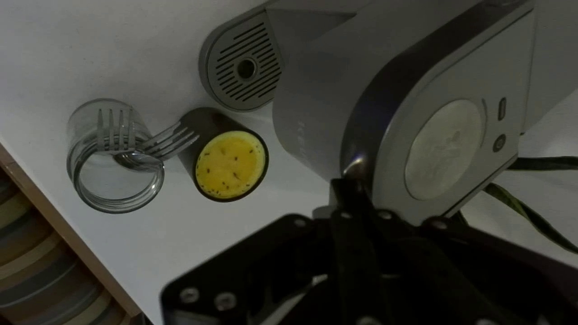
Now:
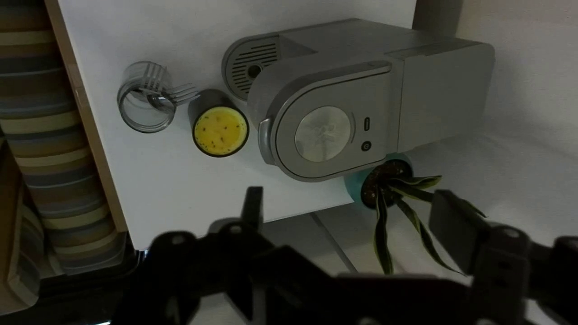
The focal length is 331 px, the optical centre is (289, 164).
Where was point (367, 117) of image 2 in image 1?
[503, 98]
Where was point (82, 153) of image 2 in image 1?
[52, 242]
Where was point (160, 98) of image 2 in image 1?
[136, 154]
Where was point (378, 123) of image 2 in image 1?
[517, 99]
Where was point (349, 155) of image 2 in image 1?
[477, 168]
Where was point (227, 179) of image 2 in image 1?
[247, 212]
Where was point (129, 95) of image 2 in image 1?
[85, 161]
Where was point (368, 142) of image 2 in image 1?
[502, 136]
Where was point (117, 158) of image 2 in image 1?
[99, 238]
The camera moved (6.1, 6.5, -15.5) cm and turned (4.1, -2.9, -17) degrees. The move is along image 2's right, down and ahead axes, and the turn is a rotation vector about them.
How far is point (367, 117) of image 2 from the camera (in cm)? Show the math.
Same point in image 1: (503, 98)
Lens distortion: small
Corrected for the turn = (503, 98) rotated by (-4.1, 2.9, 17) degrees = (533, 190)
Shift in x = 533 - 367 = 166 px
Pixels from centre = 533 - 289 = 244 px
Depth = (focal length * move right - pixels from centre * move ahead) / shift = (331 * 6.1 - 244 * (-15.5)) / 166 = (2019.1 - (-3782)) / 166 = 5801.1 / 166 = 34.9 cm
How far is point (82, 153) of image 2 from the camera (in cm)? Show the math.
Same point in image 1: (52, 242)
Lens distortion: small
Corrected for the turn = (52, 242) rotated by (-4.1, 2.9, 17) degrees = (58, 195)
Shift in y = 195 - 153 = 42 px
Pixels from centre = 195 - 164 = 31 px
Depth = (focal length * move down - pixels from centre * move ahead) / shift = (331 * 6.5 - 31 * (-15.5)) / 42 = (2151.5 - (-480.5)) / 42 = 2632 / 42 = 62.7 cm
